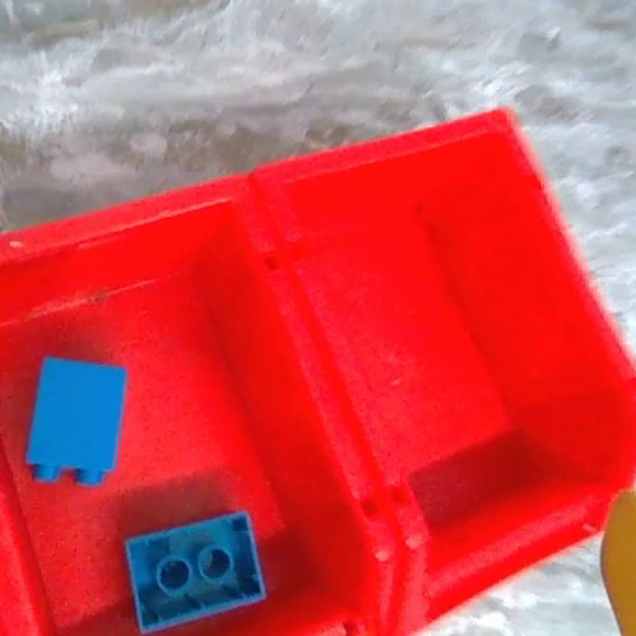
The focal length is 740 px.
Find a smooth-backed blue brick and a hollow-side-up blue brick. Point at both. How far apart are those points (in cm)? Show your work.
Smooth-backed blue brick: at (77, 419), depth ≈ 26.6 cm
Hollow-side-up blue brick: at (195, 571), depth ≈ 27.2 cm
Difference across the image ≈ 7.2 cm
Depth difference = 27.2 − 26.6 = 0.6 cm
Straight-line distance = √(difference across the image² + depth difference²) = √(7.2² + 0.6²) = 7.2 cm
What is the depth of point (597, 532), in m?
0.306
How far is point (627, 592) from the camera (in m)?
0.088
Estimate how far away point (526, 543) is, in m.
0.286
